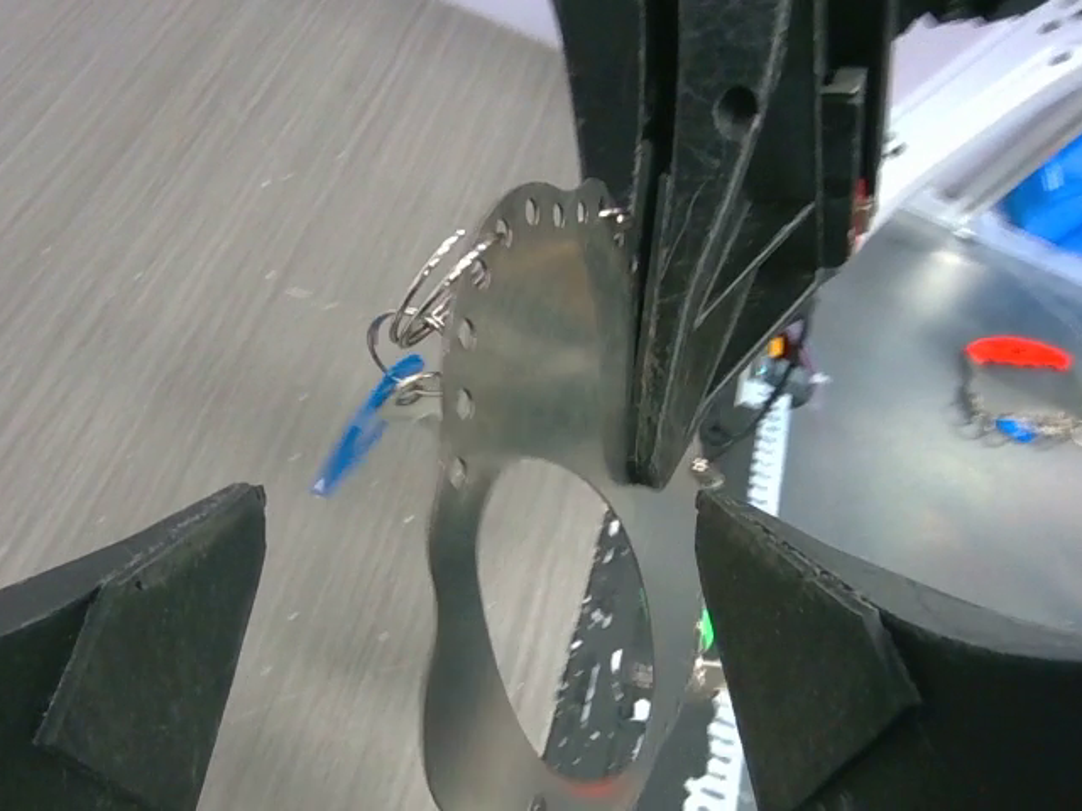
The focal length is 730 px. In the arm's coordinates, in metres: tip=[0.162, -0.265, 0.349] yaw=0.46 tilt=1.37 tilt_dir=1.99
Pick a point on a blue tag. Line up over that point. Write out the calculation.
Blue tag: at (367, 423)
Where the gripper would land: (478, 497)
Error right in the image ≈ -0.015 m
Error up in the image ≈ 0.180 m
Image right, in the arm's axes = (cos(yaw), sin(yaw)) = (cos(0.46), sin(0.46)) = (0.896, 0.444)
Image up, in the arm's axes = (-sin(yaw), cos(yaw)) = (-0.444, 0.896)
Move = error right * image right + error up * image up = -0.015 * (0.896, 0.444) + 0.180 * (-0.444, 0.896) = (-0.093, 0.155) m
Goal = tip + move = (0.162, -0.265) + (-0.093, 0.155) = (0.069, -0.110) m
Length of the move = sqrt((-0.093)^2 + 0.155^2) = 0.181 m
Lined up before the move (within 0.02 m)? 0.181 >= 0.02, so no
